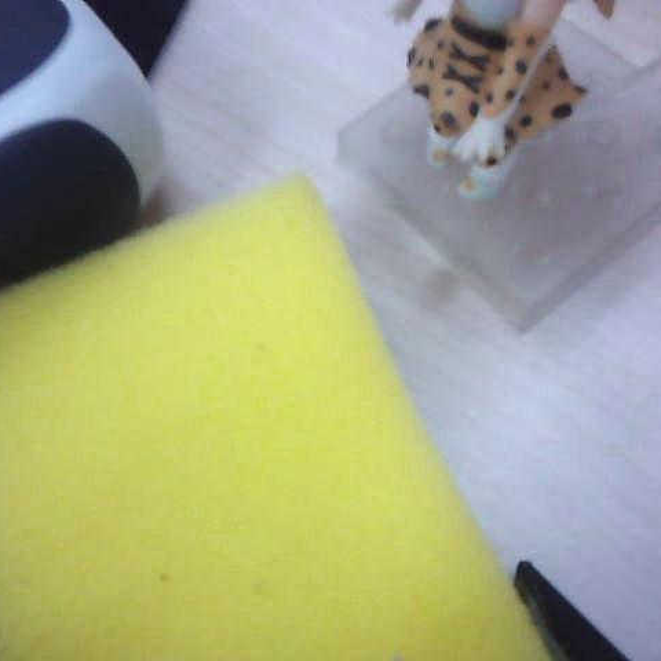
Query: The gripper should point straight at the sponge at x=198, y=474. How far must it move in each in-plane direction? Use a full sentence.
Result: The lateral and vertical move bringing the gripper in line with the sponge is 0.9cm to the left and 1.8cm up.
